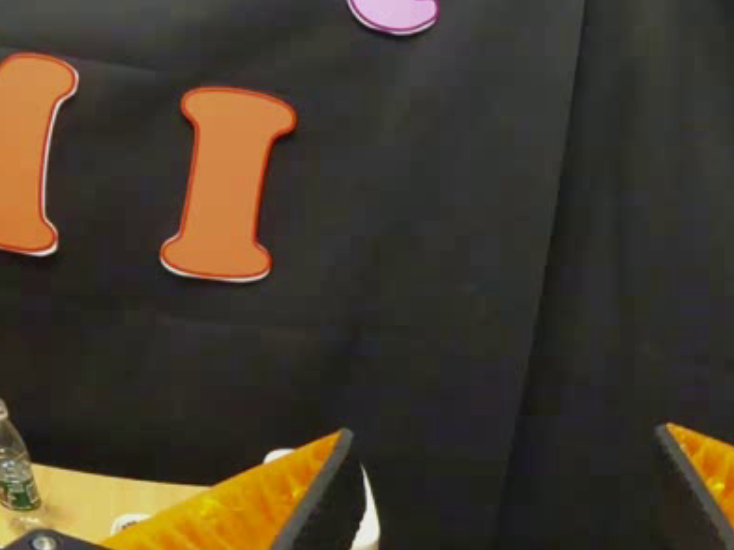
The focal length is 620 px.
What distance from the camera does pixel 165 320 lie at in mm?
888

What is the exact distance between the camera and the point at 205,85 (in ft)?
2.761

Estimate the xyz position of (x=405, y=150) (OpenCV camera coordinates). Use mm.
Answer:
(57, -217, 926)

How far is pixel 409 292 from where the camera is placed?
0.971 meters

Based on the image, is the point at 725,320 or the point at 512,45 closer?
the point at 725,320

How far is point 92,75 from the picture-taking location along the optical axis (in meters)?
0.798

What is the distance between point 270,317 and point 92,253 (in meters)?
0.290

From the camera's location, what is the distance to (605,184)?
97.9cm

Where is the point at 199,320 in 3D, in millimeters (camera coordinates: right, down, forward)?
(-253, 80, 902)

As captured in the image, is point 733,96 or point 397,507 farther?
point 397,507

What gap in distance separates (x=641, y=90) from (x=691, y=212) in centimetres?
28.0

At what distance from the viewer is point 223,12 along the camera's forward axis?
828 mm

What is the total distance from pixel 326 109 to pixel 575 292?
1.765ft

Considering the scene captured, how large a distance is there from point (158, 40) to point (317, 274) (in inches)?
18.28

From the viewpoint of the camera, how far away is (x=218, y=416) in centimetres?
93.9

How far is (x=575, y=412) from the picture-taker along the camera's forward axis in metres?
0.964

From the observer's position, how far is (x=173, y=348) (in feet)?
2.951

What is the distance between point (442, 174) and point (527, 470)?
61.7 centimetres

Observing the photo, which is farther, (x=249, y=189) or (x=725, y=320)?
(x=249, y=189)

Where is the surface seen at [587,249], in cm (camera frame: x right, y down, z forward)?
(37.3, -4.7, 100.1)

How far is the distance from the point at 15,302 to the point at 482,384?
77.1 cm
